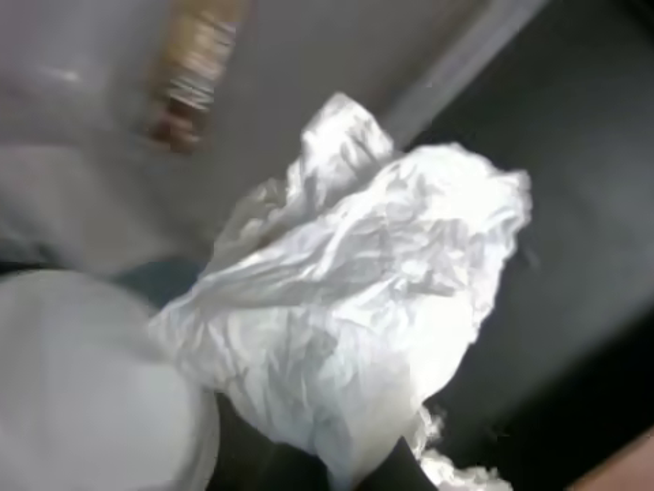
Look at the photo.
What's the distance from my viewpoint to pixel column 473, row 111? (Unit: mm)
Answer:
around 235 mm
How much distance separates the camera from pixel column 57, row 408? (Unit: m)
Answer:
around 0.312 m
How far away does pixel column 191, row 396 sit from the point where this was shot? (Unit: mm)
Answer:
around 291 mm
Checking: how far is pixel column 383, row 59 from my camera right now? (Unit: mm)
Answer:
around 239 mm
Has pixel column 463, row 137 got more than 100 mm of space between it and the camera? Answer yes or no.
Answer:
yes
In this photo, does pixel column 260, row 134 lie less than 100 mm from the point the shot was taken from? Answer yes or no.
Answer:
no
